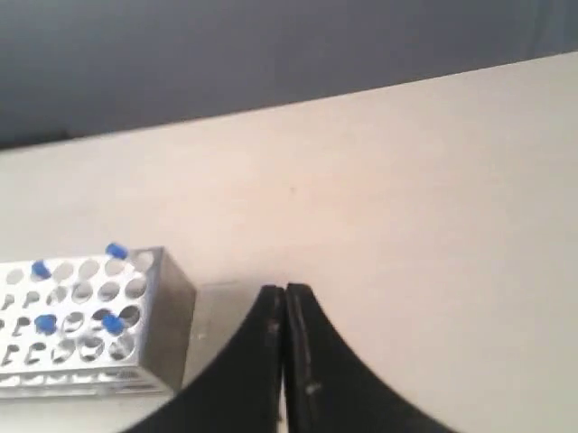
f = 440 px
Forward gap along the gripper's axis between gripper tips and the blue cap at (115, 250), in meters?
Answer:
I'd say 0.238 m.
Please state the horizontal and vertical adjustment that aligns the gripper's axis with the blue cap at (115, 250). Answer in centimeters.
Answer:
It's 14.2 cm to the left and 10.2 cm down.
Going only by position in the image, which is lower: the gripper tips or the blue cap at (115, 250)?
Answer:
In the image, the gripper tips appear lower than the blue cap at (115, 250).
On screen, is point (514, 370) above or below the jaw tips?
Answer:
Point (514, 370) appears below the jaw tips in the camera image.
